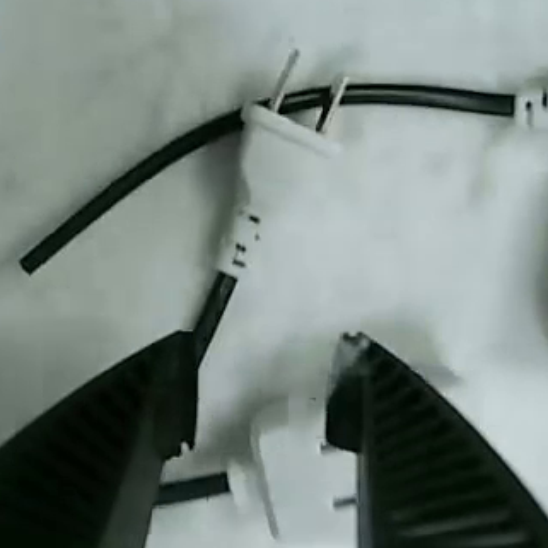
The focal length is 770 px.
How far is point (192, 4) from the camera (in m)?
0.200
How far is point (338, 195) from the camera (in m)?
0.193
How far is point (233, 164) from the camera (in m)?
0.195
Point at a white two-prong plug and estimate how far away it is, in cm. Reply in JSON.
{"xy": [285, 154], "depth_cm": 19.3}
